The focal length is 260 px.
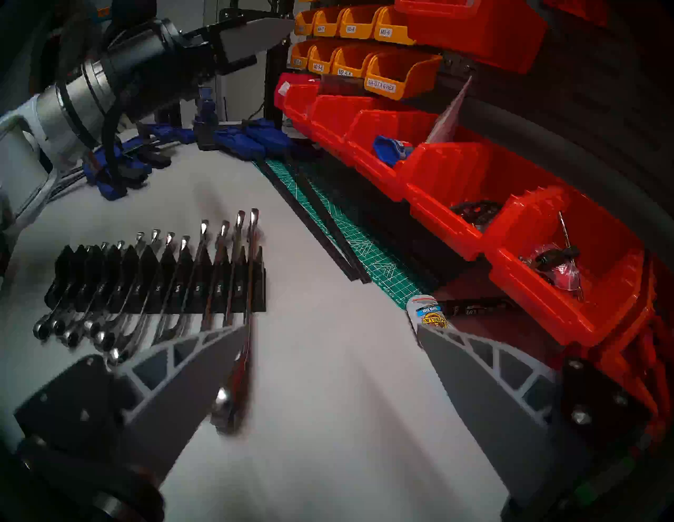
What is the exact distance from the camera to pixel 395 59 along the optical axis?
1.253 ft

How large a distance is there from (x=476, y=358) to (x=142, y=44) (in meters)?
0.290

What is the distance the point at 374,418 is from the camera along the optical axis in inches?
7.51

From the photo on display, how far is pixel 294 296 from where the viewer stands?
0.882 feet

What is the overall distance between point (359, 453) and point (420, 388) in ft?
0.256

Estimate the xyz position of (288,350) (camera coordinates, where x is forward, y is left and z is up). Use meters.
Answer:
(0.223, 0.039, -0.081)

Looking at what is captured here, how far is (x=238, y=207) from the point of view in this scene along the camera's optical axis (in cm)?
37.6

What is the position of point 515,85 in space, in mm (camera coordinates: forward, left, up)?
(274, -233, 221)

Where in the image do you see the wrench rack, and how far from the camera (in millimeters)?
[164, 287], 221 millimeters

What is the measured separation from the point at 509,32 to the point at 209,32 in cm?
26.7

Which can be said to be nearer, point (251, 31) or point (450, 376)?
point (450, 376)

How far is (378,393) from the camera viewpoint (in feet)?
0.677

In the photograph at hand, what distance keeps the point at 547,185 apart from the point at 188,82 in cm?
37.0

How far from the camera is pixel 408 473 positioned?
16.2 cm

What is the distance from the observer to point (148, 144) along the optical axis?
42.3 cm

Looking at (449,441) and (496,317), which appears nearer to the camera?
(449,441)

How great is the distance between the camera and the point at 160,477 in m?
0.054

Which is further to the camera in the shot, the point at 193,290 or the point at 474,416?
the point at 193,290
